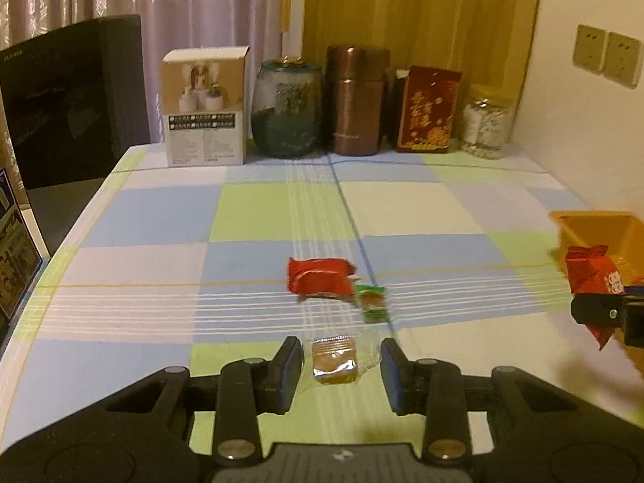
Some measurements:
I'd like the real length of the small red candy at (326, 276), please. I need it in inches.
2.2
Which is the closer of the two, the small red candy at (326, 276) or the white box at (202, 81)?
small red candy
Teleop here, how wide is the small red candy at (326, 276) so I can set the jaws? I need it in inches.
1.4
